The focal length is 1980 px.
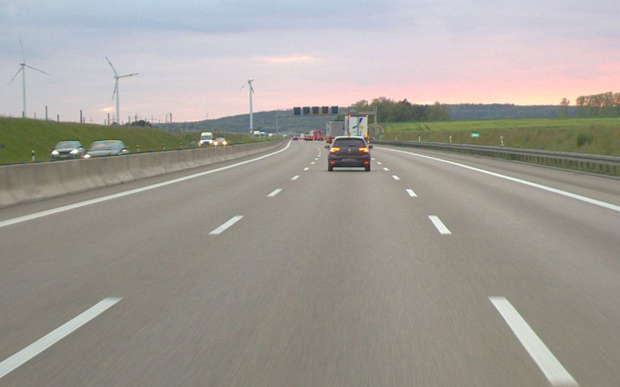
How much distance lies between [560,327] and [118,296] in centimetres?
491

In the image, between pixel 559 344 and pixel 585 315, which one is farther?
pixel 585 315

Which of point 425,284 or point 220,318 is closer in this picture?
point 220,318

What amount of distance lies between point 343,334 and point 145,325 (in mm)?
1804

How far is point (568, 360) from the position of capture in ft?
44.4

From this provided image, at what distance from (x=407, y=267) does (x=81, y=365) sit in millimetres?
9849

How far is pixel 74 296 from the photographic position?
1895 centimetres

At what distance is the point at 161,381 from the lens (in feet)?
40.9

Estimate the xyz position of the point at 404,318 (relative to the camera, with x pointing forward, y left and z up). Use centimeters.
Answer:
(1660, -80, -105)

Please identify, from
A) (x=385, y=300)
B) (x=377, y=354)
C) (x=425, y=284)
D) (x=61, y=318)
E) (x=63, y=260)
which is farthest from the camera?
(x=63, y=260)

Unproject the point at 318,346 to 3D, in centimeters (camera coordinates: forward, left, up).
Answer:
(1439, -6, -111)

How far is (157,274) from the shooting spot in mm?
21861

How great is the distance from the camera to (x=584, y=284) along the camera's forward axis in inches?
804

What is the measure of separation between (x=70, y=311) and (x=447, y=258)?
8.40 m

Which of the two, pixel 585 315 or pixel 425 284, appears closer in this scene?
pixel 585 315

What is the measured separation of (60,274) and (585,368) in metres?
10.0

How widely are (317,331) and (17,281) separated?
5806 mm

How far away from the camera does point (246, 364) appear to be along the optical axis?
1331 centimetres

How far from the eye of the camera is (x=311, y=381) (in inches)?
489

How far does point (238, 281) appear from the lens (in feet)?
68.2

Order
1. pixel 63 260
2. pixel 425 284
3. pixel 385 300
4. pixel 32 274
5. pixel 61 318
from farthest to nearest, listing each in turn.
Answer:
pixel 63 260, pixel 32 274, pixel 425 284, pixel 385 300, pixel 61 318

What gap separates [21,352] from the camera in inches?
554

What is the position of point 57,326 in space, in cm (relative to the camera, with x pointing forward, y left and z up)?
(1594, 202, -105)
